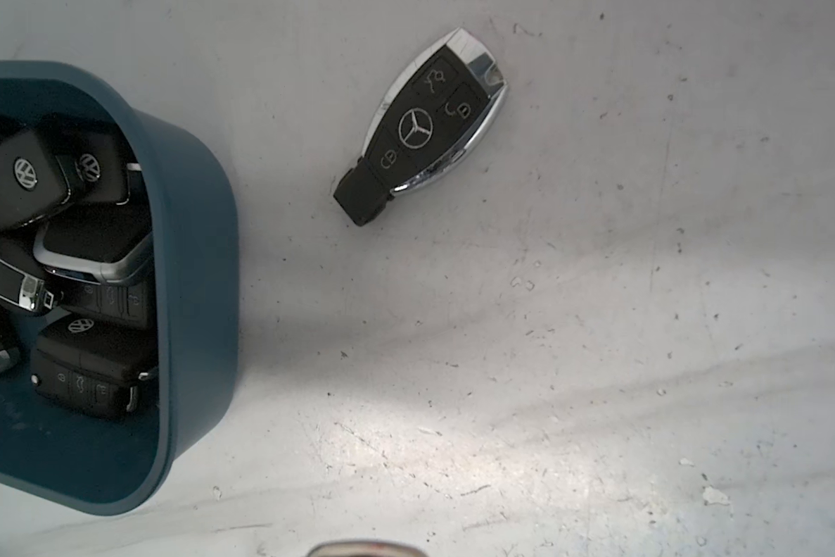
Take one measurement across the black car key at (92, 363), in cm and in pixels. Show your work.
True span ≈ 4.8 cm
Endpoints: (81, 412), (103, 322)
Span in the image = √((103 − 81)² + (412 − 322)²) = 93 px
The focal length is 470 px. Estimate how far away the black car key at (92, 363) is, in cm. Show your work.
Depth = focal length × true span / span in the image = 470 × 4.8 / 93 = 24.3 cm
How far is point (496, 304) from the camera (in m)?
0.193
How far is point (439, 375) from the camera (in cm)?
20.7
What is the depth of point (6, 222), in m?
0.232
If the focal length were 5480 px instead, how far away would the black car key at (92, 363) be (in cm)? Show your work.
Depth = focal length × true span / span in the image = 5480 × 4.8 / 93 = 282.8 cm
